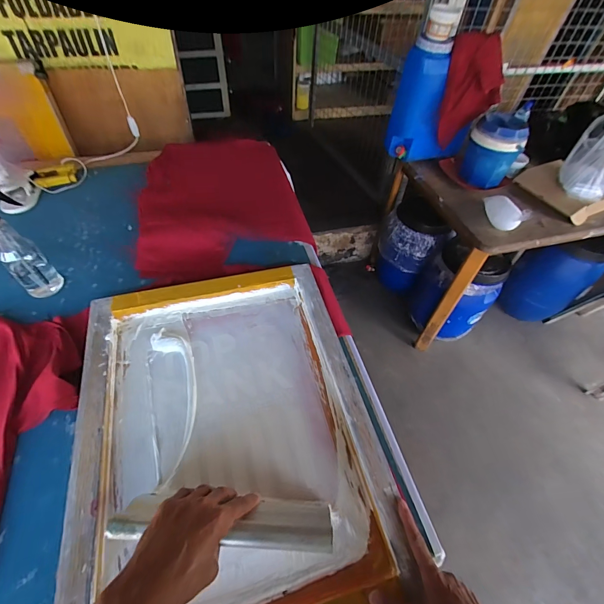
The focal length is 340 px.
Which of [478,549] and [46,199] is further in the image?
[478,549]

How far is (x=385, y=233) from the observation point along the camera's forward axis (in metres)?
1.749

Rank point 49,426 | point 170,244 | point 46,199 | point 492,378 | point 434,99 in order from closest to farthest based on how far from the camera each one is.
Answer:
1. point 49,426
2. point 170,244
3. point 46,199
4. point 434,99
5. point 492,378

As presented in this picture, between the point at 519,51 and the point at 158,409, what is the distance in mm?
1887

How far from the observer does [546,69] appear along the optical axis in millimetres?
1535

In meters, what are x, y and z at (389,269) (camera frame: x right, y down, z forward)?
(0.495, -0.184, 1.899)

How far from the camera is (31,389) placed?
57.9cm

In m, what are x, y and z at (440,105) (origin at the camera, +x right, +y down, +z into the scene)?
(0.517, -0.731, 1.251)

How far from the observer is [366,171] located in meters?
2.048

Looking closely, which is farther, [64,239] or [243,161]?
[243,161]

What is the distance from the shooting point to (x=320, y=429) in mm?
578

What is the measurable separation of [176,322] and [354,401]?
0.393m

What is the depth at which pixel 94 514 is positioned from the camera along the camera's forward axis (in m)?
0.466

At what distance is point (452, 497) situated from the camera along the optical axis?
55.88 inches

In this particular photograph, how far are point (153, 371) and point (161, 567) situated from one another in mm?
367

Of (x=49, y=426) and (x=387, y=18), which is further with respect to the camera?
(x=387, y=18)

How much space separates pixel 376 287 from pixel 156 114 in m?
1.400

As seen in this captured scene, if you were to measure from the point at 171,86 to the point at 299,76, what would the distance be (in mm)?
1699

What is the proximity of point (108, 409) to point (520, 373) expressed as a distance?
6.052 ft

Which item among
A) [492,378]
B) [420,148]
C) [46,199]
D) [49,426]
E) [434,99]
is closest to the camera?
[49,426]

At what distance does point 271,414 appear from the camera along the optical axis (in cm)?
59.2

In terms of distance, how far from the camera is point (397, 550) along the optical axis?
455mm

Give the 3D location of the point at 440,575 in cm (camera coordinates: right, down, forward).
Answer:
(17.4, 34.3, 42.2)
